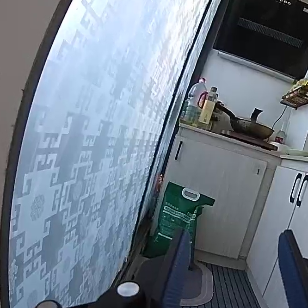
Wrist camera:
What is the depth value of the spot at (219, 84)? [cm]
From the viewpoint of this photo, the spot at (219, 84) is 197.8 cm away.
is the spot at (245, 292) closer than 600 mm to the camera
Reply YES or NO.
NO
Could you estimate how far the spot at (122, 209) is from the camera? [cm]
From the lens, the spot at (122, 209) is about 75.3 cm away.
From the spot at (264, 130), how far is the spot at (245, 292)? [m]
distance from the spot at (264, 130) to the spot at (245, 292) is roughly 1.002 m
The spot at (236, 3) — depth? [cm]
From the viewpoint of this photo, the spot at (236, 3) is 173.1 cm away.
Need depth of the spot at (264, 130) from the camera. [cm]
The camera sees the spot at (264, 130) at a depth of 170.6 cm.
